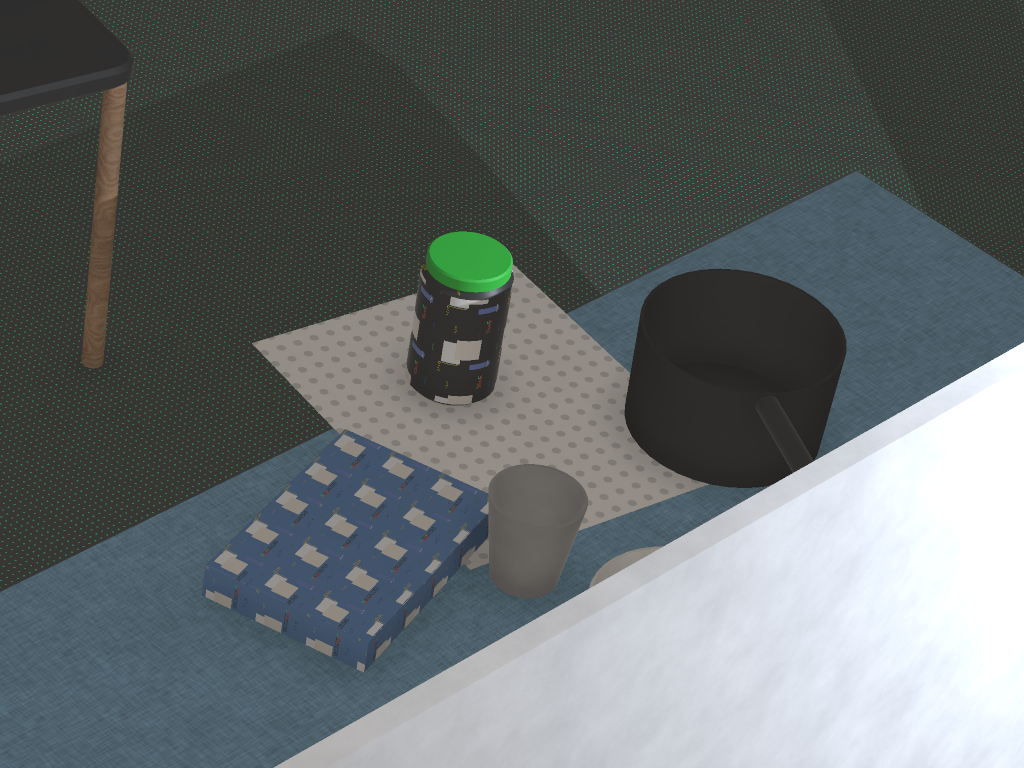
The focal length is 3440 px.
- Depth estimate for the box at pixel (350,549), please.
A: 307 cm B: 523 cm
- A
- For this image, is the pot at pixel (735,353) less than 200 cm away from the camera?
A: Yes B: No
- B
- At what distance from the camera does the jar at pixel (460,318) appear?
A: 325 cm B: 1047 cm C: 583 cm
- A
- Could you check if pixel (437,515) is closer to the camera than 400 cm?
A: Yes B: No
- A
- Camera-wise, pixel (472,422) or pixel (73,268), which is closer?
A: pixel (472,422) B: pixel (73,268)
- A
- Which has the larger distance to the camera, the cup at pixel (532,527) or pixel (319,422)?
A: the cup at pixel (532,527) B: pixel (319,422)
- B
